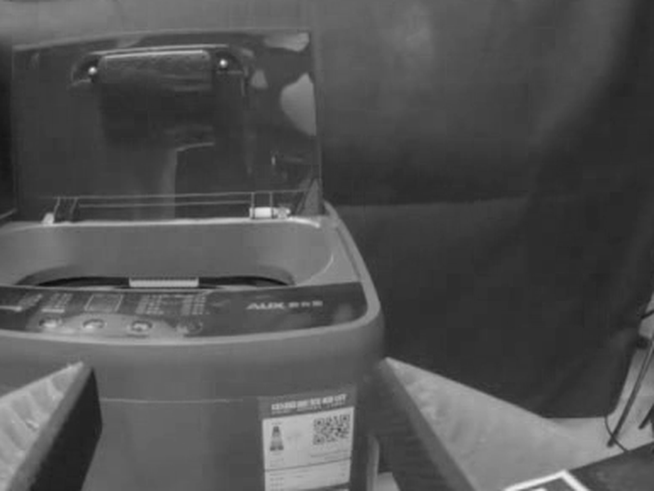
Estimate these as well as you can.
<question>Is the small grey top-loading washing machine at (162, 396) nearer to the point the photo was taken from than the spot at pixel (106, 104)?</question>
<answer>Yep</answer>
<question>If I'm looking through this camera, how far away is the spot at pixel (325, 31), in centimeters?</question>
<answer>67 cm</answer>
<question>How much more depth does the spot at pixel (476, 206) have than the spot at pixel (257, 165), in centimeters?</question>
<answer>13 cm</answer>
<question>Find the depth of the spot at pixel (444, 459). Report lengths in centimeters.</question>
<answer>11 cm</answer>
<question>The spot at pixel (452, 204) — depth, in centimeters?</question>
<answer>80 cm</answer>
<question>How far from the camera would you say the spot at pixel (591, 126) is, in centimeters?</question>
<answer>84 cm</answer>
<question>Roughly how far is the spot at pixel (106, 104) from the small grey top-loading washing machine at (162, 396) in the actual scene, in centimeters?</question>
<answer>44 cm</answer>
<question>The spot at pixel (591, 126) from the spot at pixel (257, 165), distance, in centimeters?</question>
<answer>57 cm</answer>
